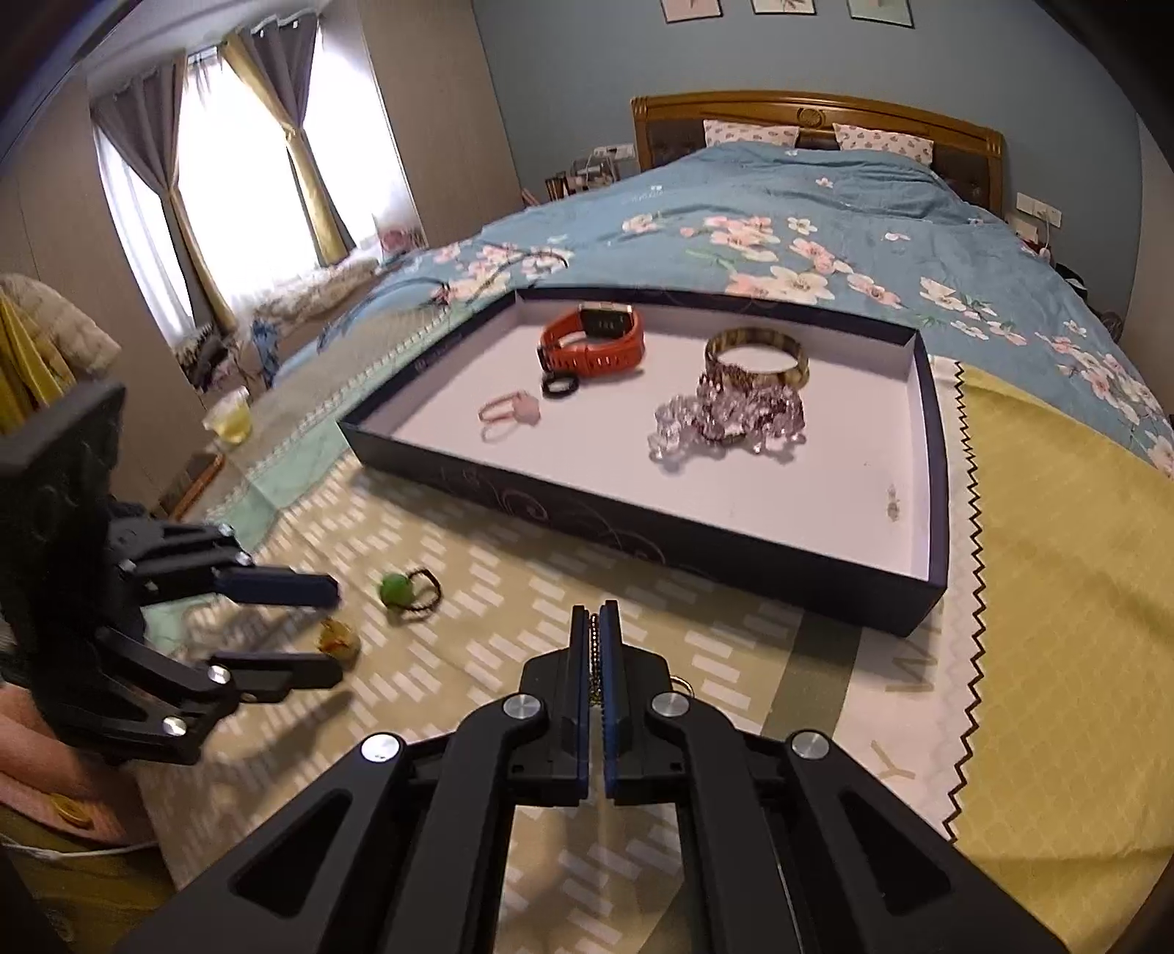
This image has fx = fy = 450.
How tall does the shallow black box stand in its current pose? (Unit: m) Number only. 0.028
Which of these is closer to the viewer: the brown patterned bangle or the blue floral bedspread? brown patterned bangle
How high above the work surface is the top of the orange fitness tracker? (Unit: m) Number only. 0.024
